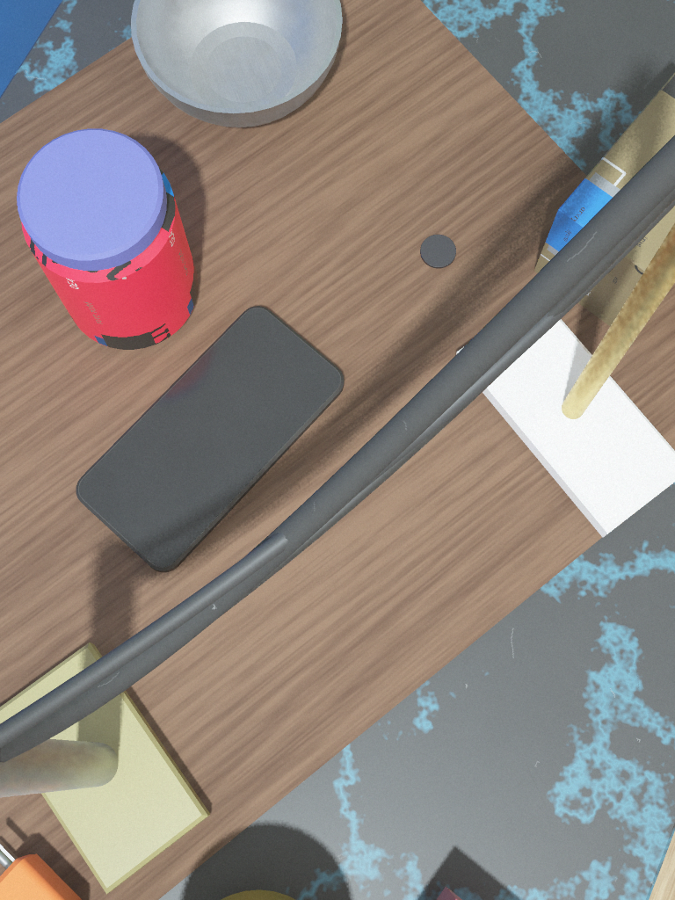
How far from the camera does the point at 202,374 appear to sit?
0.603m

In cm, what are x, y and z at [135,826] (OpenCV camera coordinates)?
(-9.7, 18.1, 53.4)

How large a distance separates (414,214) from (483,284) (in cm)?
5.8

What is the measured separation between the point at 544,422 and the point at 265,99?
0.252 m

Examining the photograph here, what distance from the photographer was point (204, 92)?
0.653 metres

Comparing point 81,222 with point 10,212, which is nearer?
point 81,222

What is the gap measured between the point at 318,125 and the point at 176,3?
10.8cm

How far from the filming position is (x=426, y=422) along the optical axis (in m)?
0.349

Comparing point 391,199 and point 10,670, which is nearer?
point 10,670

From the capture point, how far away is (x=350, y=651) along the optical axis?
0.571 meters

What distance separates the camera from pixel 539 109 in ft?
2.158

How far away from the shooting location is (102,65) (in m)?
0.664

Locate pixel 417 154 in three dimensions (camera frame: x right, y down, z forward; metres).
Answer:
(0.047, -0.172, 0.647)

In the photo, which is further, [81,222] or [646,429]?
[646,429]

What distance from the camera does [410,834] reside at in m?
0.549

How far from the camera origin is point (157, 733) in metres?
0.560

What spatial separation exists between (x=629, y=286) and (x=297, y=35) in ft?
0.828

